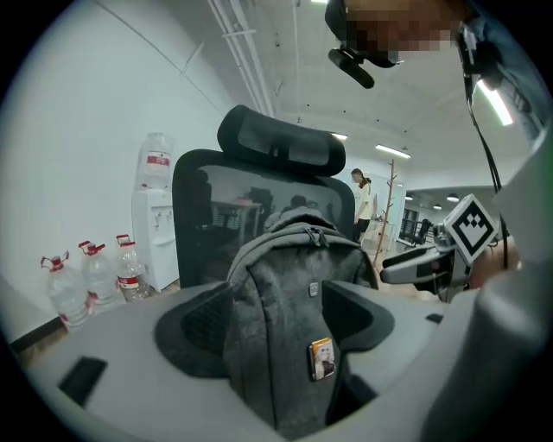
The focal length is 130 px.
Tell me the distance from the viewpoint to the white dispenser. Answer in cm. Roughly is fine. approx. 76 centimetres
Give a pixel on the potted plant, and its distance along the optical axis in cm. no potted plant visible
